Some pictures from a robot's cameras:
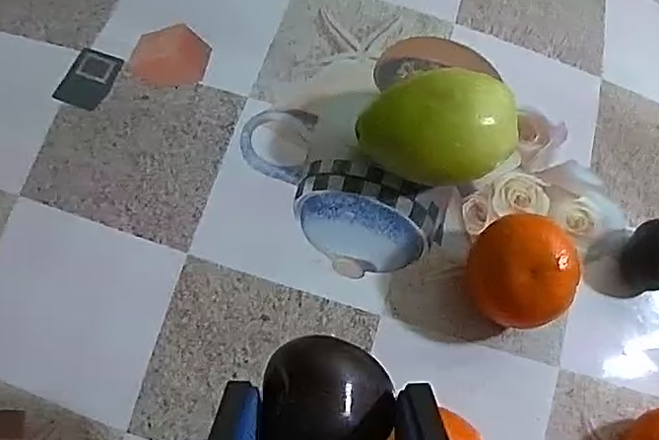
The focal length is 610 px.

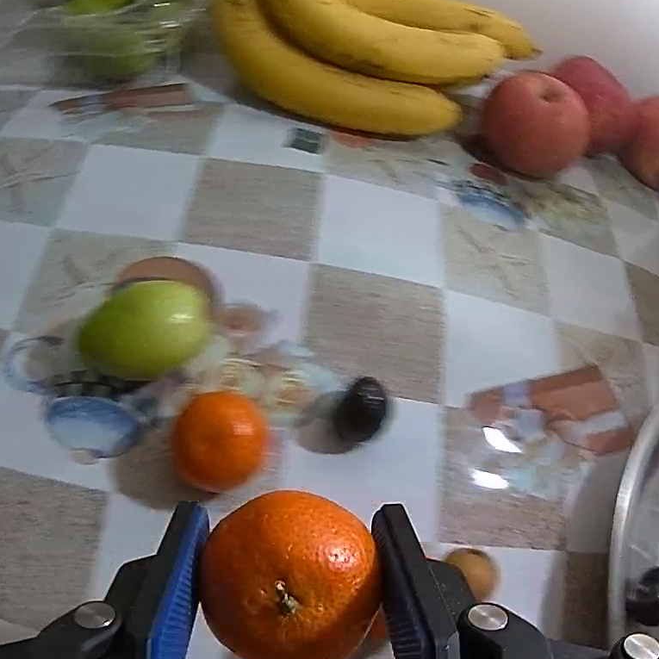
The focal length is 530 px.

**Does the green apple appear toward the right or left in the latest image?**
Left

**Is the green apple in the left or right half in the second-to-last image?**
Right

